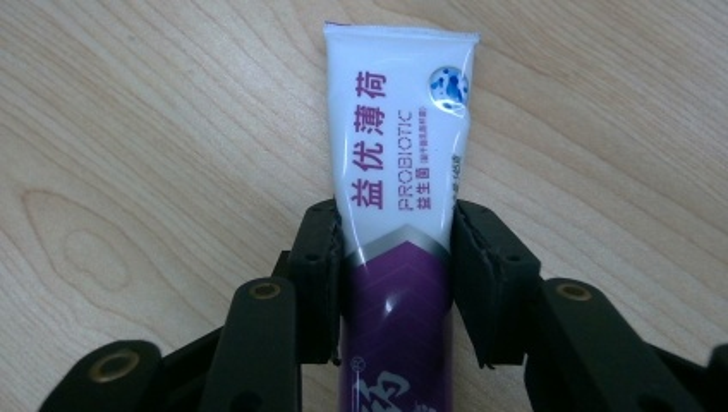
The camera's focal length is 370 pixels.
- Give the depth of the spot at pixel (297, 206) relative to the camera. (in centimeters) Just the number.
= 11.5
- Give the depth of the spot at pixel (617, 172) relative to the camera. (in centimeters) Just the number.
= 11.5
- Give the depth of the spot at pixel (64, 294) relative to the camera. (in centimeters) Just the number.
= 11.3
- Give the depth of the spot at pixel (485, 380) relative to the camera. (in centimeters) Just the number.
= 10.9
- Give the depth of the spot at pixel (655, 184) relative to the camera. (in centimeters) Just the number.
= 11.4
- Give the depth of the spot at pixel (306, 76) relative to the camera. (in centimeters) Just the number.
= 12.0
